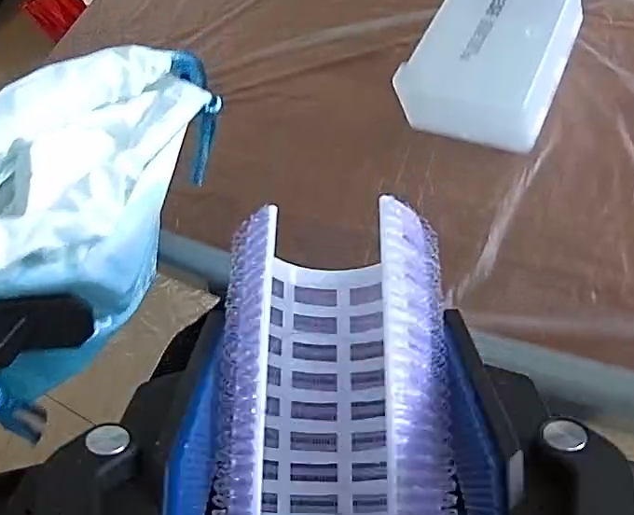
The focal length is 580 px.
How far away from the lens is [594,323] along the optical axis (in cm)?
15.6

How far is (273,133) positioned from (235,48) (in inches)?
2.90

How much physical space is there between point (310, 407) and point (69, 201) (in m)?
0.066

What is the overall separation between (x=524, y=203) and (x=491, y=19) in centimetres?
7.1

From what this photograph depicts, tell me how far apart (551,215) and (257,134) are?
13.2 cm

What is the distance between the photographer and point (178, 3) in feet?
1.115

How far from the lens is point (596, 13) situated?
20.5 cm

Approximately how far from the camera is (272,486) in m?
0.088

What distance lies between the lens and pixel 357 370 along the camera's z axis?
102mm

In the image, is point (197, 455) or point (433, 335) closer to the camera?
point (197, 455)

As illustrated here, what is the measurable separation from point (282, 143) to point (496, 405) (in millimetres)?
178

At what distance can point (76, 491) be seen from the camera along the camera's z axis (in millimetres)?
65

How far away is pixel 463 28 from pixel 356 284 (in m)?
0.131

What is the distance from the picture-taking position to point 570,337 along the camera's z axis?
0.158m

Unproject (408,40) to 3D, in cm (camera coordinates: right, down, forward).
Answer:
(4.0, -9.5, 23.8)

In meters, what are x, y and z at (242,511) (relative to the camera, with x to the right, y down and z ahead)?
(-0.012, 0.040, 0.084)

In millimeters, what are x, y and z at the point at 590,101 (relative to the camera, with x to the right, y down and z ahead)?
(101, -56, 189)

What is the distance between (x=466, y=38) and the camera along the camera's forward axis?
0.193m

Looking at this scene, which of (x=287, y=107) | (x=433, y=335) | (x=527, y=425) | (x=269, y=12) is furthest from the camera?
(x=269, y=12)

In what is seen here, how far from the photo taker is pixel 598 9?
0.674ft

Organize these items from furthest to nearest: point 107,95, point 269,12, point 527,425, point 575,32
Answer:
point 269,12 → point 575,32 → point 107,95 → point 527,425

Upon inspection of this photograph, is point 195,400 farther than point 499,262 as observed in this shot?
No

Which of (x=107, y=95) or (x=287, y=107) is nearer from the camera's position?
(x=107, y=95)
